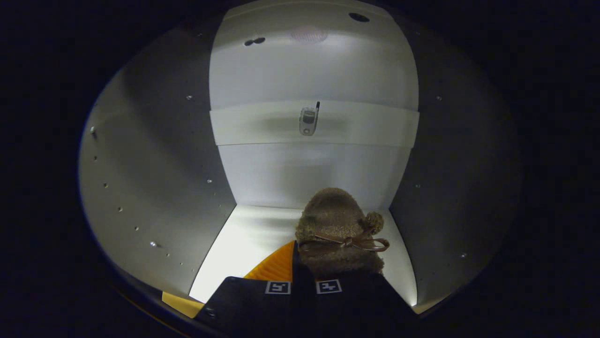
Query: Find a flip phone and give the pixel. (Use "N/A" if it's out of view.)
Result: (308,120)
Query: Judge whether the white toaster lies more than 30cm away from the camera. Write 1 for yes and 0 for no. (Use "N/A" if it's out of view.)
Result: N/A
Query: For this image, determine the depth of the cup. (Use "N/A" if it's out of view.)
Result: N/A
